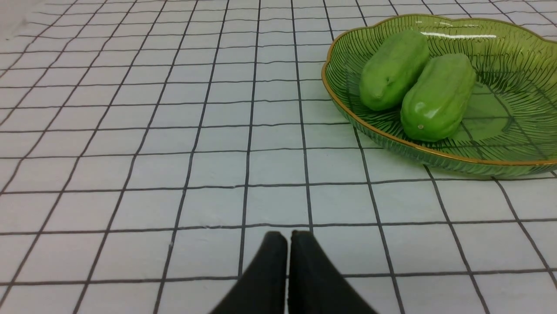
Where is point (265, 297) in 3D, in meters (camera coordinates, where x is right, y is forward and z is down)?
(-0.003, 0.079, 0.027)

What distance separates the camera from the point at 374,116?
0.364m

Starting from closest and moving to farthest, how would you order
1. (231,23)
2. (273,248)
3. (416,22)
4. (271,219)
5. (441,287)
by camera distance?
1. (273,248)
2. (441,287)
3. (271,219)
4. (416,22)
5. (231,23)

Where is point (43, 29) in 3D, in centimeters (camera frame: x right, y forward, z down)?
(-32.2, 53.6, -18.0)

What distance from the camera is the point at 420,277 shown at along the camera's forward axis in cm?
24.6

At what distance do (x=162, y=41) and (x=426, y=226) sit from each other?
15.32 inches

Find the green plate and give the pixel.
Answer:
(348, 109)

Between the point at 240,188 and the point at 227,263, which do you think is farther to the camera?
the point at 240,188

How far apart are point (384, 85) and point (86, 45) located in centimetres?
37.7

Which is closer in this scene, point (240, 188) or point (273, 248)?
point (273, 248)

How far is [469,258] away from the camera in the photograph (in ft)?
0.837

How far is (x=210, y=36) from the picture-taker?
1.665 feet

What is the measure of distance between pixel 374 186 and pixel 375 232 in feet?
0.146

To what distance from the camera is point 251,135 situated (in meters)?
0.354

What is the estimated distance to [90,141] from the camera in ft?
1.157

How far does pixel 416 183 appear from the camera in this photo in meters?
0.305

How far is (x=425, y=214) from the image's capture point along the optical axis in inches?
11.12

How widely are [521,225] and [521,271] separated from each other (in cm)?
3.9
